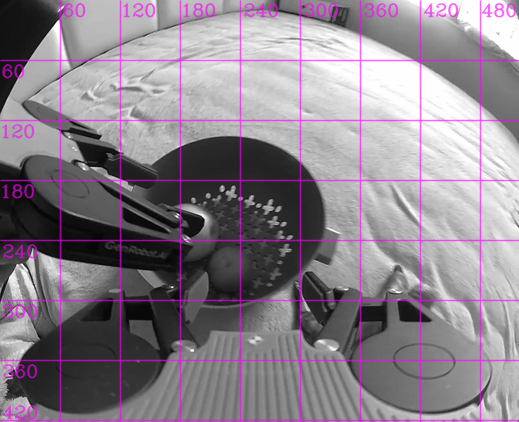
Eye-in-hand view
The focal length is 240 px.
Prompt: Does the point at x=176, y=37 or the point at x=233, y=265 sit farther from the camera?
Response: point at x=176, y=37

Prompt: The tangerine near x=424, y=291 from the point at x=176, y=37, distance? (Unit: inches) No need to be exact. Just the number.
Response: 44

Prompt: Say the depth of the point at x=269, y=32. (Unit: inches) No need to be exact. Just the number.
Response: 32

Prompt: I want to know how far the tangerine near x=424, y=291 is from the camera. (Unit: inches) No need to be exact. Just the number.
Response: 9

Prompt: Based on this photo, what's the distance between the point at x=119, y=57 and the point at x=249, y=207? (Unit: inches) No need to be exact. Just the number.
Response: 33

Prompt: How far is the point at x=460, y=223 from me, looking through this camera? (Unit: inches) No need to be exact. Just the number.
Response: 13

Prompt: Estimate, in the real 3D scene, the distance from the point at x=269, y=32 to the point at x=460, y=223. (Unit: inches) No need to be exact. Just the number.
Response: 39

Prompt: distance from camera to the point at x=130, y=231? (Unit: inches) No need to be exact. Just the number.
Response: 3

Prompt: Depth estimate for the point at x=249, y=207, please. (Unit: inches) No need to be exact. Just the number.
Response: 12

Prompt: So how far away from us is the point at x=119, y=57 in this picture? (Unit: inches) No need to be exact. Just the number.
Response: 25

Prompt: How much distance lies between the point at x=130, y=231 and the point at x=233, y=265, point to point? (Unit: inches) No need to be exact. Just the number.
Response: 7

